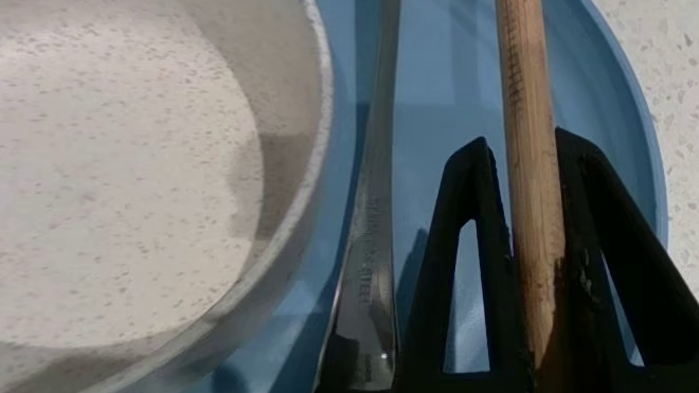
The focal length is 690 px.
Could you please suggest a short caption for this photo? Tableware up close
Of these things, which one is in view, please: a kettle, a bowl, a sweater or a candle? Bowl
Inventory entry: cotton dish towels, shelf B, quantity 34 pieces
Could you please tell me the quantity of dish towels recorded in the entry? 34 pieces
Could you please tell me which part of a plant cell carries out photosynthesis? The chloroplast
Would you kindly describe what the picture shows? A speckled off-white bowl, a metal utensil and a wooden stick are on a blue plate, with black gripper fingers at the bottom edge.
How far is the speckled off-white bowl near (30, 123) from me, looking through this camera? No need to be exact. 19 cm.
